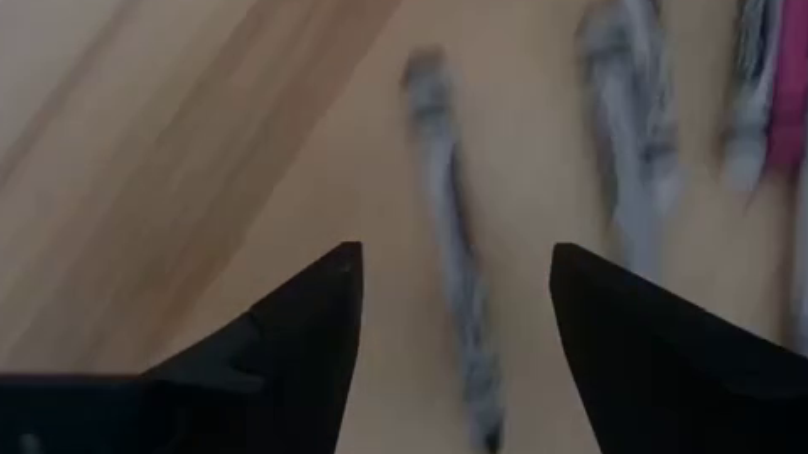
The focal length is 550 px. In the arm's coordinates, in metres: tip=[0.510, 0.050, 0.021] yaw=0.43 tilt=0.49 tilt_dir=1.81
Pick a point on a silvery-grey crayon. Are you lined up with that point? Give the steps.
Silvery-grey crayon: pixel (451, 272)
Spot straight below the gripper: (451, 268)
Error right in the image ≈ 0.000 m
Error up in the image ≈ -0.001 m
Image right, in the arm's axes = (cos(yaw), sin(yaw)) = (cos(0.43), sin(0.43)) = (0.909, 0.417)
Image up, in the arm's axes = (-sin(yaw), cos(yaw)) = (-0.417, 0.909)
Move = error right * image right + error up * image up = 0.000 * (0.909, 0.417) + (-0.001) * (-0.417, 0.909) = (0.000, -0.001) m
Goal = tip + move = (0.510, 0.050) + (0.000, -0.001) = (0.510, 0.049) m
Distance to move = sqrt(0.000^2 + (-0.001)^2) = 0.001 m
Lined up (within 0.02 m)? 0.001 < 0.02, so yes
